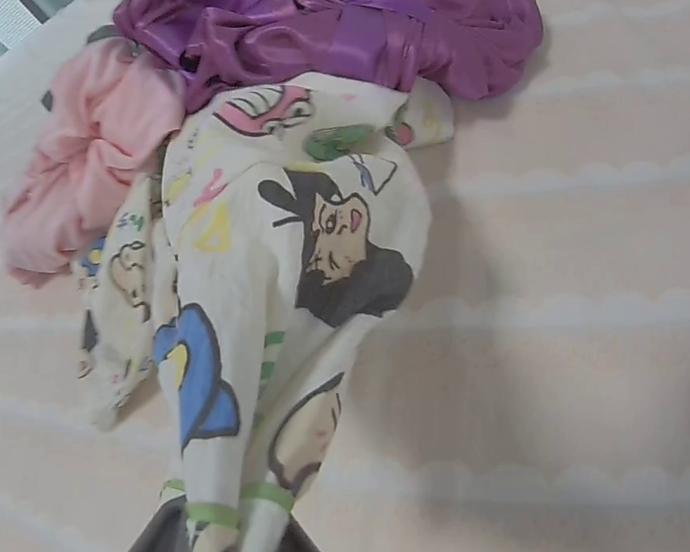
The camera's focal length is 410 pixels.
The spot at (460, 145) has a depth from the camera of 0.253 metres.
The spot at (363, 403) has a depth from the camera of 0.194 metres.
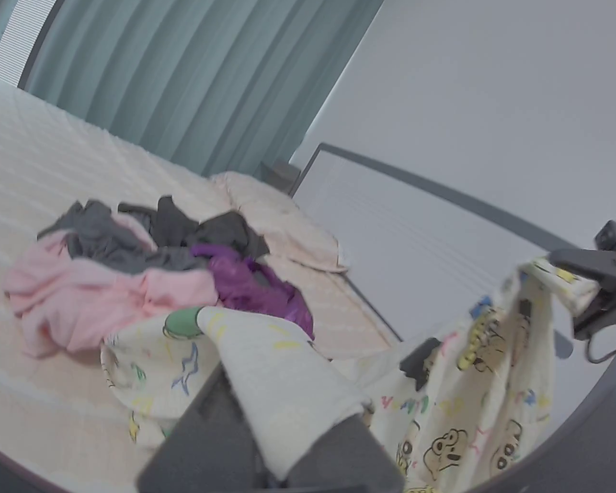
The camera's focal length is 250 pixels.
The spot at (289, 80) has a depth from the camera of 1.347 metres.
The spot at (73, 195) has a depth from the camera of 0.373 metres.
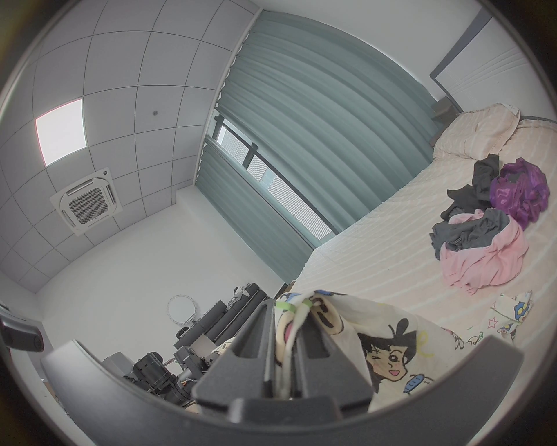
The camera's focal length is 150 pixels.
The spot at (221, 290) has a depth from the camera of 2.489 metres.
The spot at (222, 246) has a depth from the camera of 2.680 metres.
